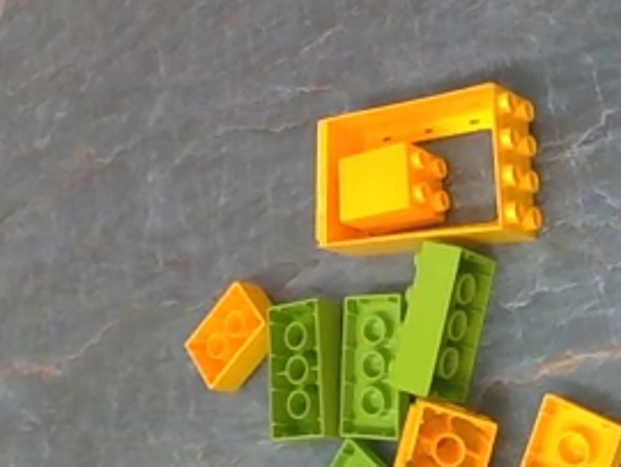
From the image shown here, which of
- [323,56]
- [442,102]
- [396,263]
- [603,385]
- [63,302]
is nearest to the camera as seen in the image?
[603,385]

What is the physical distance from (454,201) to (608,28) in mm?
103

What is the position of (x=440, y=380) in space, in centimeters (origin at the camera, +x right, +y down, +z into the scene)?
(5.5, 6.2, 40.3)

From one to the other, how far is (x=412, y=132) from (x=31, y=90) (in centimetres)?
38.0

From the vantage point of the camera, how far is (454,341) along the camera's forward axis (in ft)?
1.33

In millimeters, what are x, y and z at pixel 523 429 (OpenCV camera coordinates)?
(86, 78, 390)

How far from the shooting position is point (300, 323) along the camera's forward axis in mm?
447

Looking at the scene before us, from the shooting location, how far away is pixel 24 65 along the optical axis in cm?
70.8

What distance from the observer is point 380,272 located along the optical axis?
0.45 m

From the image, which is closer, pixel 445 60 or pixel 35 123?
pixel 445 60

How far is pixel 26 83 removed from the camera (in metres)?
0.70

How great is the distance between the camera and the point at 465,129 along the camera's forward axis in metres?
0.43

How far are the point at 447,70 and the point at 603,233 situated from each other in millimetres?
115

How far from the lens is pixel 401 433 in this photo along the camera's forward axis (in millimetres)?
410

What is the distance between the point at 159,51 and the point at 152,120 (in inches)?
2.00

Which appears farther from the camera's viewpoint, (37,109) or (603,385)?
(37,109)

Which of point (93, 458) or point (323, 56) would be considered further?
point (93, 458)

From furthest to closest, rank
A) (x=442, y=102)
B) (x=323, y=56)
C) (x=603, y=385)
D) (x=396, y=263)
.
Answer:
(x=323, y=56)
(x=396, y=263)
(x=442, y=102)
(x=603, y=385)

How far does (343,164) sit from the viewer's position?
1.431 feet

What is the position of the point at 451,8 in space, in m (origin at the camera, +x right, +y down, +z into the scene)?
(0.072, -0.115, 0.454)

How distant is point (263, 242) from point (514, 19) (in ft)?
0.58

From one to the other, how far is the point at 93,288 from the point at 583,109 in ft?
1.10

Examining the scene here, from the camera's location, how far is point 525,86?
420 millimetres
